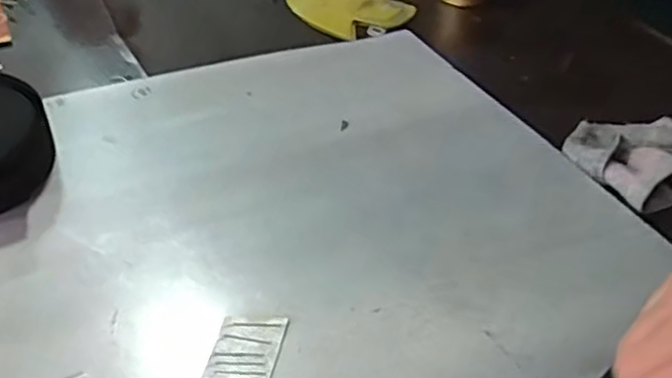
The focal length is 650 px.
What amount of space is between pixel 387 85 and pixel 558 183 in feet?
0.776

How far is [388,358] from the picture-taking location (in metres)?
0.480

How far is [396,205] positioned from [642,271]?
0.215 metres

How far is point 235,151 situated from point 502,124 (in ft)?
0.966

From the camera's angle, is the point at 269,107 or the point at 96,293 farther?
the point at 269,107

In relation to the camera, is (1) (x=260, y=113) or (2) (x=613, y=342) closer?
(2) (x=613, y=342)

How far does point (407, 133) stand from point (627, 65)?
0.373m

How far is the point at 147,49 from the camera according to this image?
877 mm

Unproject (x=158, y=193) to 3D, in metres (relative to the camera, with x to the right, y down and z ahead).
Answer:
(-0.171, 0.005, 0.620)

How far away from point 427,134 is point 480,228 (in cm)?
15.0

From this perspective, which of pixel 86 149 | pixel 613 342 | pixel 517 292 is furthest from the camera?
pixel 86 149

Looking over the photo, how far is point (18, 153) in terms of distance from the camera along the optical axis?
610 millimetres

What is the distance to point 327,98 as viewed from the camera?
75.8cm

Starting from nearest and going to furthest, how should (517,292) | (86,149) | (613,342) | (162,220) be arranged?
(613,342) < (517,292) < (162,220) < (86,149)

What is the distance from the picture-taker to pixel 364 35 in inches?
34.90

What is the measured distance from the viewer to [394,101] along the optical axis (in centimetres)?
75.7

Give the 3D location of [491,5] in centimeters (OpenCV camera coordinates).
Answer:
(21.9, -25.9, 95.4)

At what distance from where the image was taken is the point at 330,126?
2.367 ft

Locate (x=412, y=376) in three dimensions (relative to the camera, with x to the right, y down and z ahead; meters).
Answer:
(0.055, 0.135, 0.468)

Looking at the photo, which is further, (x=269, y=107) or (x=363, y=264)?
(x=269, y=107)

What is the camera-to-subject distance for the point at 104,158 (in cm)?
66.5

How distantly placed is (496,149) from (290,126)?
0.218 metres

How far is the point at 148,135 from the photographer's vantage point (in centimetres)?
69.3
